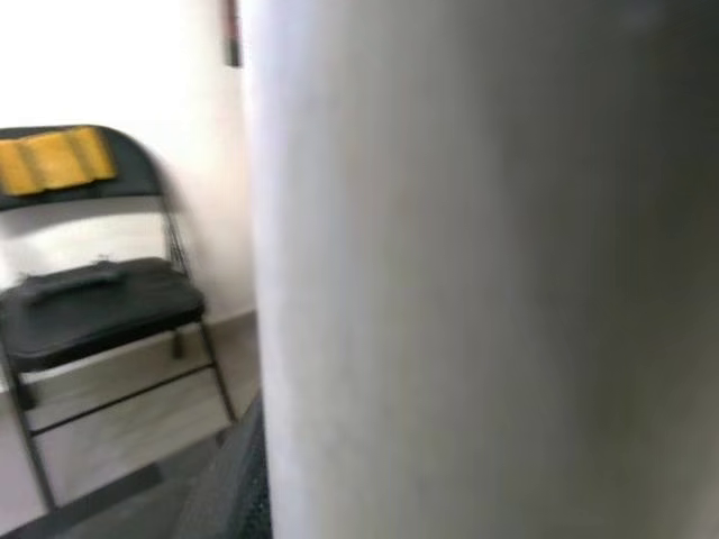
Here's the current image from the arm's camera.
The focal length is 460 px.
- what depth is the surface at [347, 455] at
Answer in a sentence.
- The camera is 48 mm from the surface at [347, 455].
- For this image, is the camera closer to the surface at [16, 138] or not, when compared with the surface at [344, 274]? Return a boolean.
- false
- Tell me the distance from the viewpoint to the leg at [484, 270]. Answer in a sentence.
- The leg at [484, 270] sits about 39 mm away.
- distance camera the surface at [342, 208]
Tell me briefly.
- Approximately 40 mm.
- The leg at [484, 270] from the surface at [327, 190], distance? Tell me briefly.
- Roughly 15 mm.
